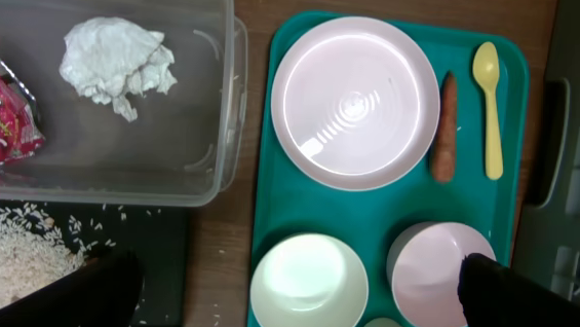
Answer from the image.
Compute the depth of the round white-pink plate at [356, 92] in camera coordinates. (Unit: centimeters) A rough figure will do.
37 cm from the camera.

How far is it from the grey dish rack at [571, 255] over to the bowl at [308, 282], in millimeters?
Roughly 279 mm.

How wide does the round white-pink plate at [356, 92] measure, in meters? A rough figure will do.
About 0.19 m across.

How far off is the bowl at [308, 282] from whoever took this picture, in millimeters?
Roughly 375 mm.

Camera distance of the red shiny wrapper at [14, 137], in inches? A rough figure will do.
About 12 in from the camera.

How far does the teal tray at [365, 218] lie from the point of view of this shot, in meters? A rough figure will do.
About 0.39 m.

